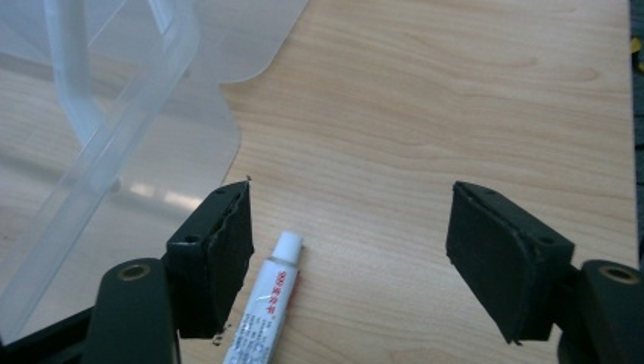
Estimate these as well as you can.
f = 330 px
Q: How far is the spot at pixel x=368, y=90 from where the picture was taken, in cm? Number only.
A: 24.1
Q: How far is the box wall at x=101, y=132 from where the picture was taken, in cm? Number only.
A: 11.7
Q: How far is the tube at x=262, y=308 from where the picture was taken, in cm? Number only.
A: 17.2
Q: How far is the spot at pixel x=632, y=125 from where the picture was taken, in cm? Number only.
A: 22.1
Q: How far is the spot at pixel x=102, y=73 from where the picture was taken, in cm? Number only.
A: 25.6
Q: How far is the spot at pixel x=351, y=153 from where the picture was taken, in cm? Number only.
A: 22.2
